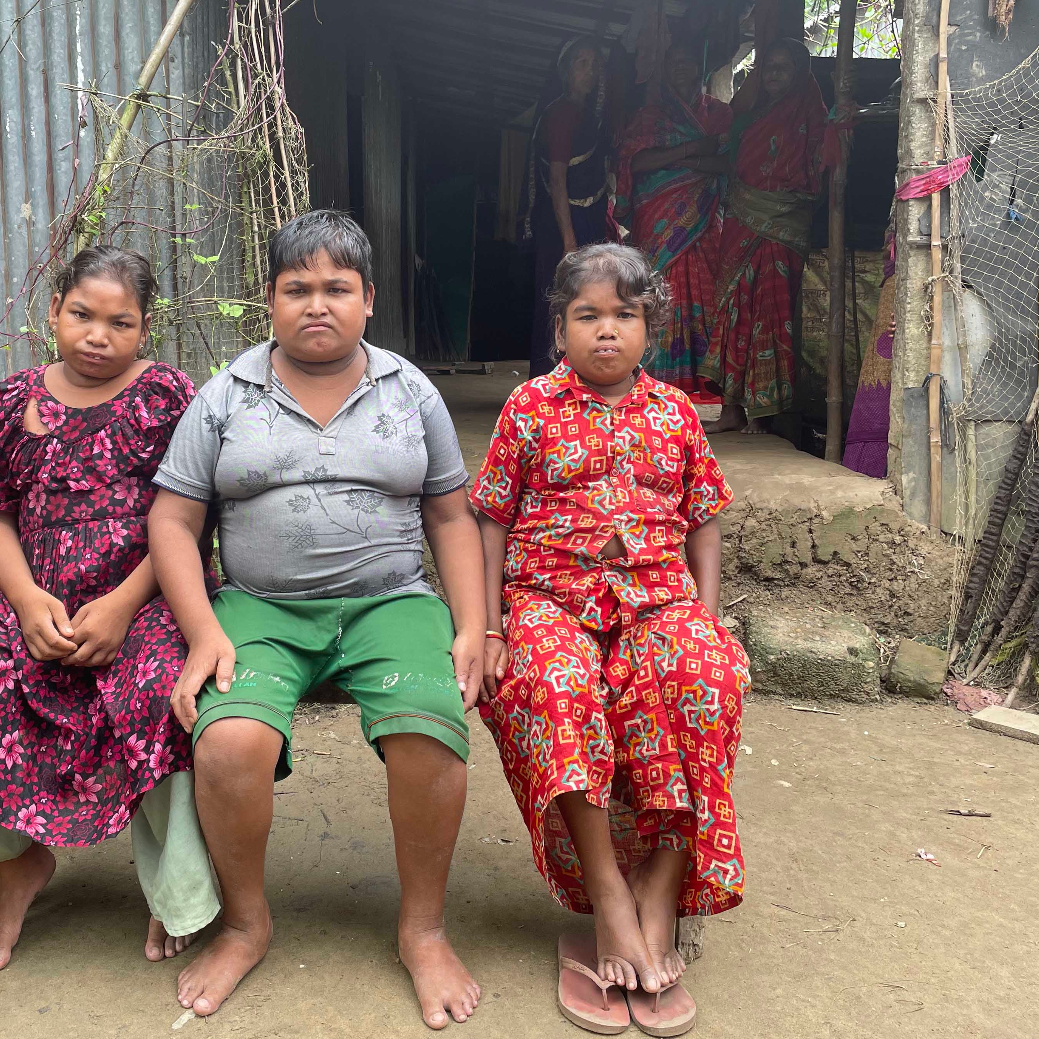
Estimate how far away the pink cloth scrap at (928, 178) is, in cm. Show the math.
Edges: (894, 196), (969, 165)
Actual size ~ 28.6 cm
Size in pixels = sqrt((969 - 894)**2 + (196 - 165)**2) = 81 px
Focal length ~ 1060 px
Distance from the camera = focal length * actual size / size in pixels = 1060 * 28.6 / 81 = 374.3 cm
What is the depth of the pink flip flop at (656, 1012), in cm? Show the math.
Edges: (628, 1009), (696, 1009)
Actual size ~ 12.1 cm
Size in pixels = 696 - 628 = 68 px
Distance from the camera = focal length * actual size / size in pixels = 1060 * 12.1 / 68 = 188.6 cm
